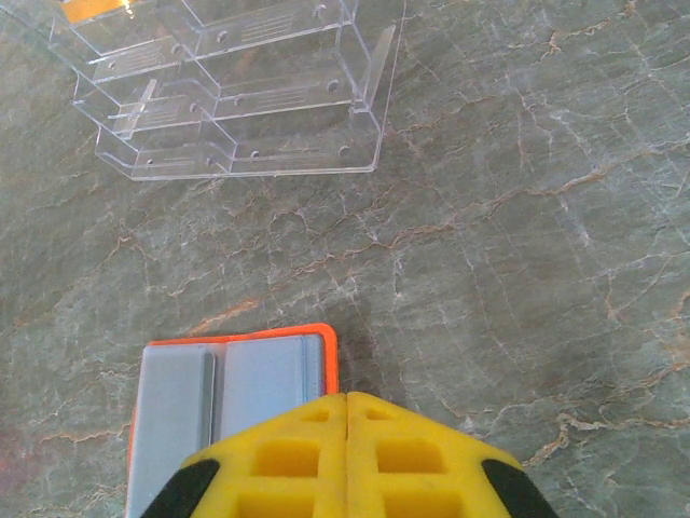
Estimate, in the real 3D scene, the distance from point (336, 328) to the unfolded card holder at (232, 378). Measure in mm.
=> ~55 mm
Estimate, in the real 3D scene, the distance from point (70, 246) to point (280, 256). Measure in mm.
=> ~203 mm
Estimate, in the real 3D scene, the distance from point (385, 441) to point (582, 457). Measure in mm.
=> ~113 mm
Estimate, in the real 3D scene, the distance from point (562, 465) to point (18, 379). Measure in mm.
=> ~361 mm
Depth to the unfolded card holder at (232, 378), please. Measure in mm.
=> ~199 mm
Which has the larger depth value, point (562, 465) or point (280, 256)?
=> Point (280, 256)
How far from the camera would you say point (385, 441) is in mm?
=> ~70 mm
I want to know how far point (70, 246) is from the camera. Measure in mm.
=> ~324 mm
